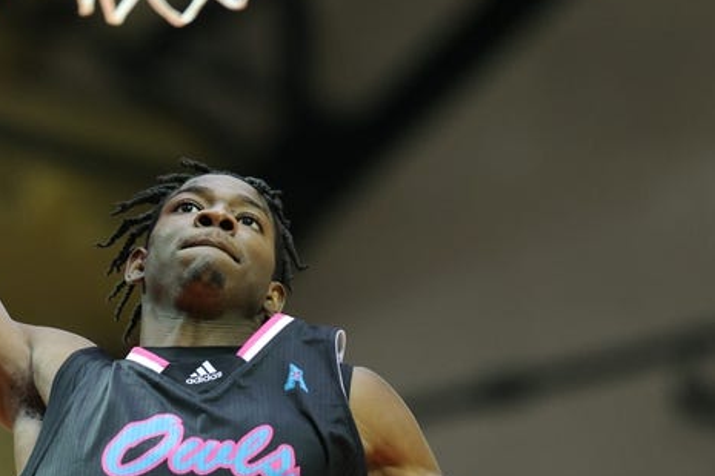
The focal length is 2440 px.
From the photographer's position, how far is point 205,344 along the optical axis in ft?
13.6

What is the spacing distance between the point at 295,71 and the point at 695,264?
2628mm

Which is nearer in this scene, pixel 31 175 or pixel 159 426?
pixel 159 426

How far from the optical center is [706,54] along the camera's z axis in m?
14.0

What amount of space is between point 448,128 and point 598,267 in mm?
1303

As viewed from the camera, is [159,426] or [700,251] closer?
[159,426]

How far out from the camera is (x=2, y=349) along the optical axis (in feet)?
13.6

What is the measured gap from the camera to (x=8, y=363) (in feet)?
13.6

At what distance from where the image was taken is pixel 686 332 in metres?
13.6

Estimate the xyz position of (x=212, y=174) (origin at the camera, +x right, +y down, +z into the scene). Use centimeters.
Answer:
(-26, -11, 430)

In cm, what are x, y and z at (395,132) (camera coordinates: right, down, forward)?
(23, -62, 1445)

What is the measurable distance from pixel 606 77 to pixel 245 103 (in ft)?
7.18

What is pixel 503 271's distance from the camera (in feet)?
46.6

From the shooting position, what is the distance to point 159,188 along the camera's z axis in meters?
4.48

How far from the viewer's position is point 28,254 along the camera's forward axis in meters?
14.1

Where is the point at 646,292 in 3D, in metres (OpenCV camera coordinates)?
(1.63, 0.31, 13.80)

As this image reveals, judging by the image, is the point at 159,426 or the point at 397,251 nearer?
the point at 159,426

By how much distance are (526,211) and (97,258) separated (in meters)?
2.59

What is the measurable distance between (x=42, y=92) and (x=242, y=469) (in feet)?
34.9

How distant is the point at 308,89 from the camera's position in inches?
570

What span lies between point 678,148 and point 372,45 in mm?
2012
